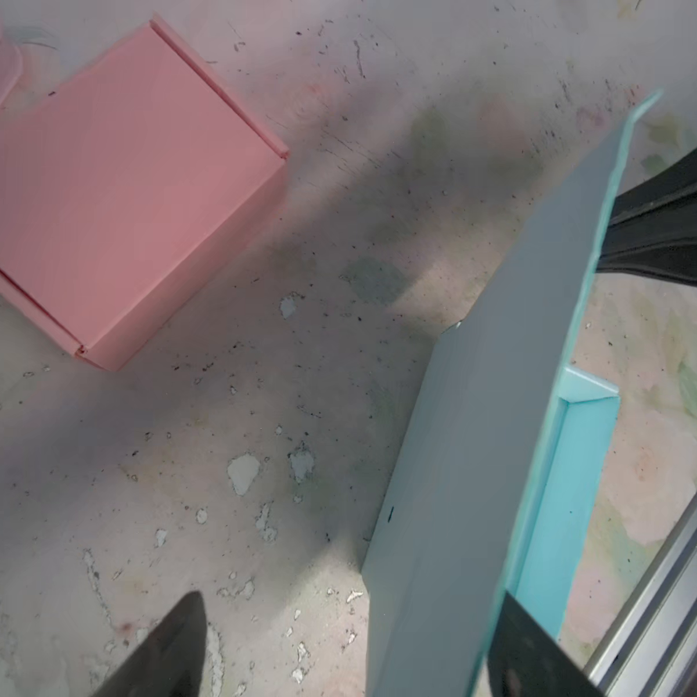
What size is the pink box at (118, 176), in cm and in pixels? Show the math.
Real size ≈ 15.3 cm
Edges: (0, 292), (218, 80)
Size in the image = √((218 − 0)² + (292 − 80)²) = 304 px
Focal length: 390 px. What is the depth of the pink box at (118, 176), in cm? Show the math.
Depth = focal length × real size ÷ size in the image = 390 × 15.3 ÷ 304 = 19.6 cm
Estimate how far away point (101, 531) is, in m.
0.215
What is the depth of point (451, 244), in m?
0.289
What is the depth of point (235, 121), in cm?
21.9
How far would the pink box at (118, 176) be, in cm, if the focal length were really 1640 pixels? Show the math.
Depth = focal length × real size ÷ size in the image = 1640 × 15.3 ÷ 304 = 82.5 cm
